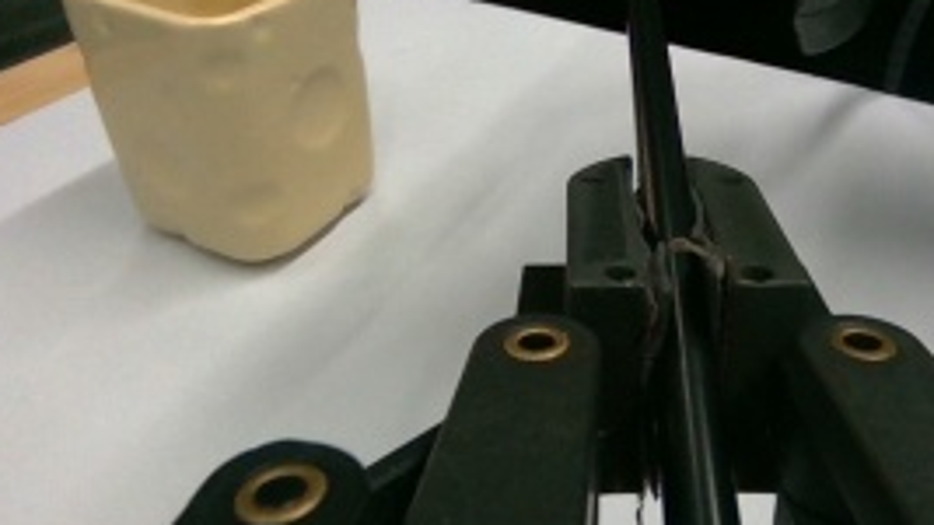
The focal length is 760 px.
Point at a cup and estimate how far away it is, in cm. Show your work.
Location: (232, 96)
Opposite edges: (110, 135), (359, 52)
Size in pixels = sqrt((359 - 110)**2 + (135 - 52)**2) = 262 px
Actual size ~ 10.0 cm
Distance from the camera = focal length * actual size / size in pixels = 760 * 10.0 / 262 = 29.0 cm
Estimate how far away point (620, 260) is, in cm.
8.4
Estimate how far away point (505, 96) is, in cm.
45.2
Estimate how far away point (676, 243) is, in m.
0.09
